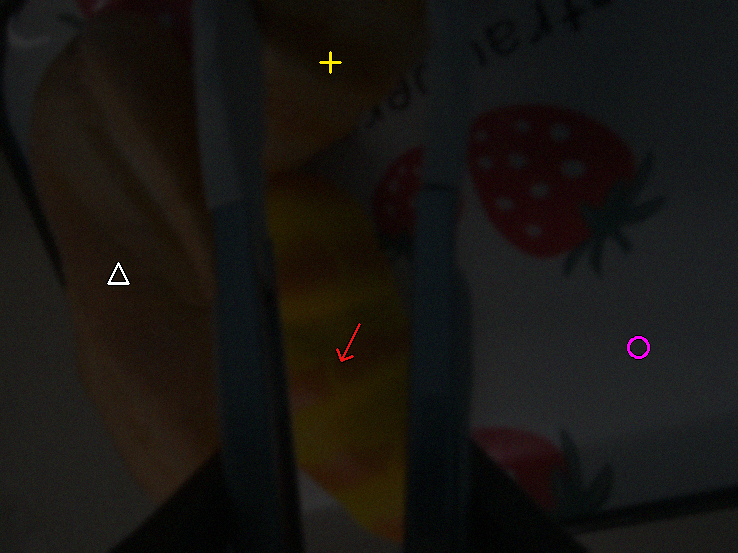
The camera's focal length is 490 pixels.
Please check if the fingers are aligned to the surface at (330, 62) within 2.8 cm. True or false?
False.
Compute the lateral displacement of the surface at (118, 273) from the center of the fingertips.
It comes to 7.3 cm left.
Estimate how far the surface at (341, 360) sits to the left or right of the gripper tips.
Roughly 0.2 cm left.
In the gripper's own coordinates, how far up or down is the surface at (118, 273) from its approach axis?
About 0.8 cm up.
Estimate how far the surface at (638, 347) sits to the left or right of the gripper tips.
I'd say 9.7 cm right.
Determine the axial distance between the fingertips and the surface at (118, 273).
The surface at (118, 273) is 6.8 cm ahead.
